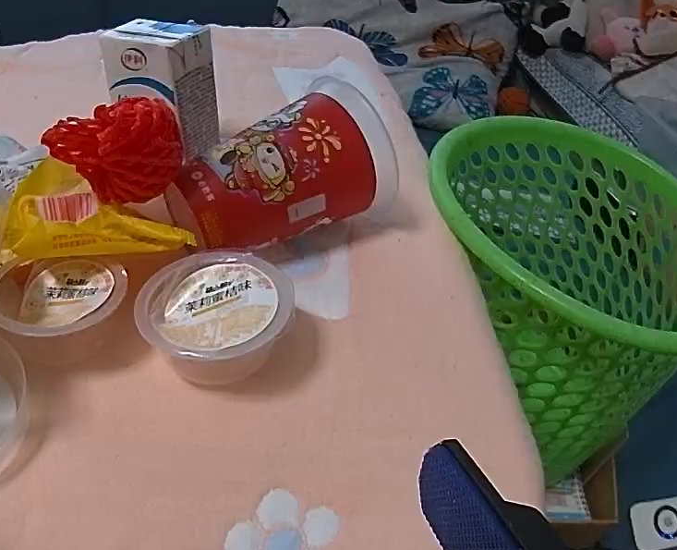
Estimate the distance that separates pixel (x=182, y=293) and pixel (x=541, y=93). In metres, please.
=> It's about 1.272 meters.
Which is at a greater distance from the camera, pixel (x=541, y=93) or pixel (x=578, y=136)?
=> Looks like pixel (x=541, y=93).
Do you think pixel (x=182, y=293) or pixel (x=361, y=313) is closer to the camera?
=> That's pixel (x=182, y=293).
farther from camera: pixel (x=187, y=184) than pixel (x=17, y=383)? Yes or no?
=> yes
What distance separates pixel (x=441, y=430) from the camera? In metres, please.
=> Depth: 0.245 meters.
